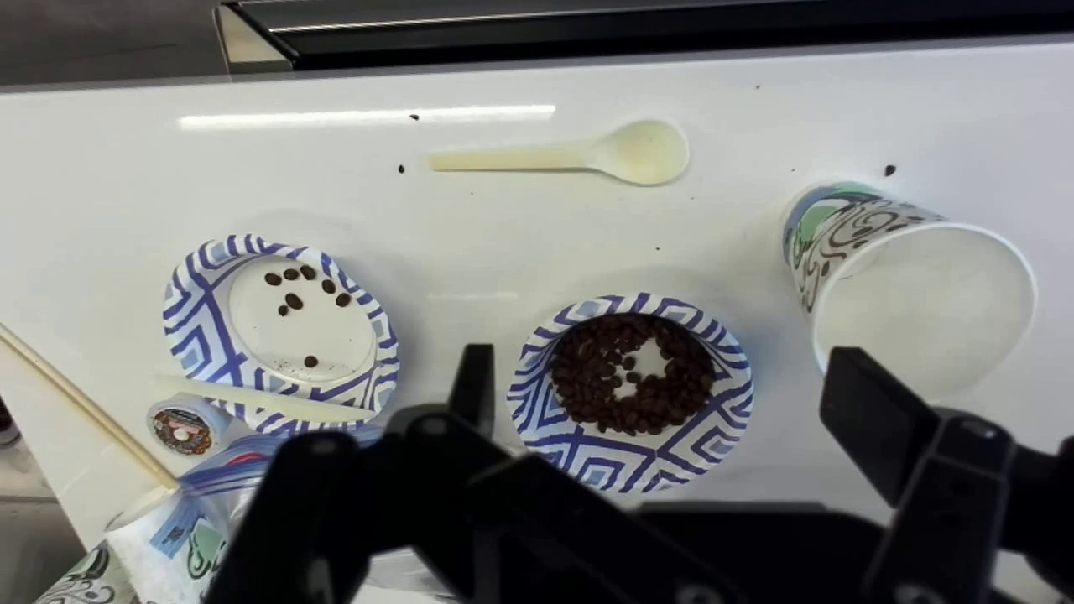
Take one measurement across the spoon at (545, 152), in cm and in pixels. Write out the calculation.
Physical span ≈ 14.5 cm
Edges: (435, 152), (689, 152)
Span in pixels = 689 - 435 = 254 px
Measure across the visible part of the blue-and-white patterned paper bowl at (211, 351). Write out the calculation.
Physical span ≈ 14.5 cm
Edges: (164, 296), (395, 338)
Span in pixels = sqrt((395 - 164)^2 + (338 - 296)^2) = 235 px
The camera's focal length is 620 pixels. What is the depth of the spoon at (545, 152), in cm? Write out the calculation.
Distance from the camera = focal length * physical span / span in pixels = 620 * 14.5 / 254 = 35.4 cm
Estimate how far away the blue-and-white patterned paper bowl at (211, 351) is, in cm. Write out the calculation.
Distance from the camera = focal length * physical span / span in pixels = 620 * 14.5 / 235 = 38.3 cm
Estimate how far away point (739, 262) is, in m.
0.371
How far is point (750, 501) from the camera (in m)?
0.454
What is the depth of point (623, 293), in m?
0.388
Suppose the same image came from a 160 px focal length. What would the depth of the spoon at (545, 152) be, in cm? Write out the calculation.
Distance from the camera = focal length * physical span / span in pixels = 160 * 14.5 / 254 = 9.1 cm
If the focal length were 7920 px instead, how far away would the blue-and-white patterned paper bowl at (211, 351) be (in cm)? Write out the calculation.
Distance from the camera = focal length * physical span / span in pixels = 7920 * 14.5 / 235 = 488.7 cm
